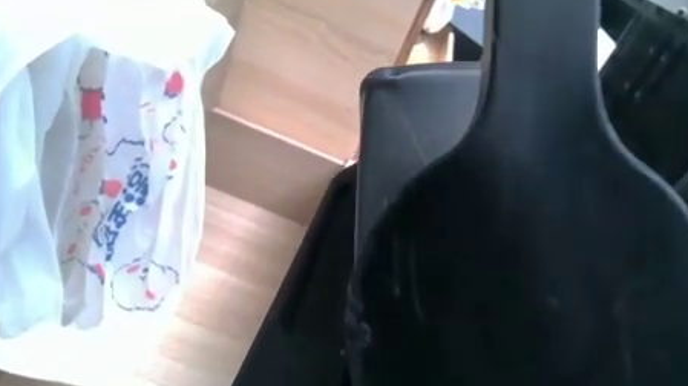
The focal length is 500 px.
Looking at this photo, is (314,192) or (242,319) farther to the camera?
(314,192)

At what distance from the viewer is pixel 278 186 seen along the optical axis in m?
0.881

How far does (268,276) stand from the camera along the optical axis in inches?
30.70

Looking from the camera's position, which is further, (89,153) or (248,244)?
(248,244)

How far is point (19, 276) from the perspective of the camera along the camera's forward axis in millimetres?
467

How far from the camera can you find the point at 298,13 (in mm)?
763

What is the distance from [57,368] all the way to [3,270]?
9.5 centimetres

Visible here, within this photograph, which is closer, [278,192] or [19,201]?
[19,201]

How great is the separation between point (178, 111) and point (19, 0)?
0.134 meters

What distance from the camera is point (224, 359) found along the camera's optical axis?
64.4 centimetres

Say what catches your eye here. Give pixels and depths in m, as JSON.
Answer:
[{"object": "bag", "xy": [80, 176], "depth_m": 0.496}]

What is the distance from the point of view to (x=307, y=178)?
0.865 metres

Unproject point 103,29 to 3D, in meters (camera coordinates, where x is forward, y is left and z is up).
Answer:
(0.338, 0.151, 0.103)

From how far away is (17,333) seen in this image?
0.440m

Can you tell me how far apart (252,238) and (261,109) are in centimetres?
21.1

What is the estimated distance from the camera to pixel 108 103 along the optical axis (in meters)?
0.458

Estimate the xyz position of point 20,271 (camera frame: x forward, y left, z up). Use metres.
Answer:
(0.467, 0.280, -0.070)

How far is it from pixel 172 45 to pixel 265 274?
48.0 centimetres
